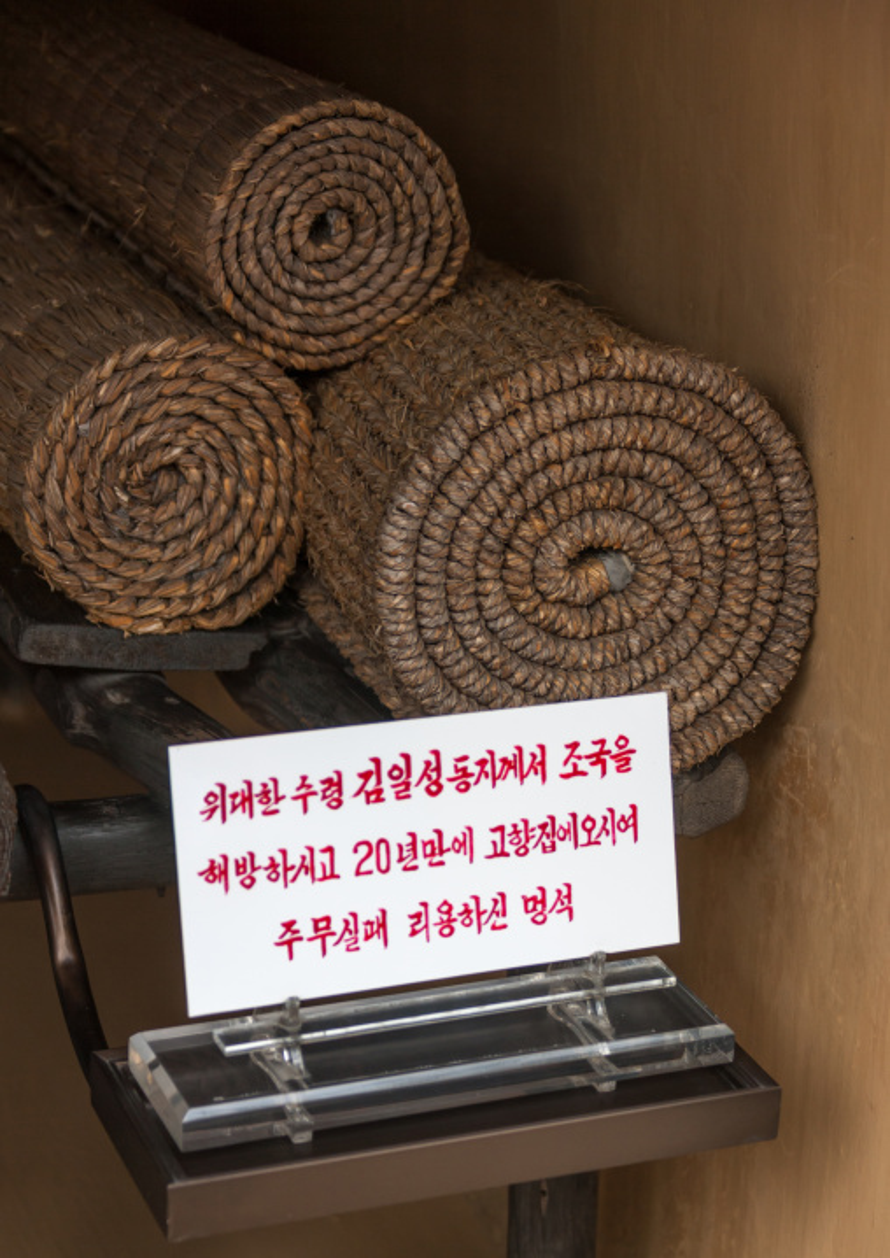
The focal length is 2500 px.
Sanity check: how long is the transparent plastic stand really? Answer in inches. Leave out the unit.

9.7

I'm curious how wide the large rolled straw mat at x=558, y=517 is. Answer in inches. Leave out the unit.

9.9

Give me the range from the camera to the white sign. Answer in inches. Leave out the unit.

42.9

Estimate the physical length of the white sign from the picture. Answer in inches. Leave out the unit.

8.5

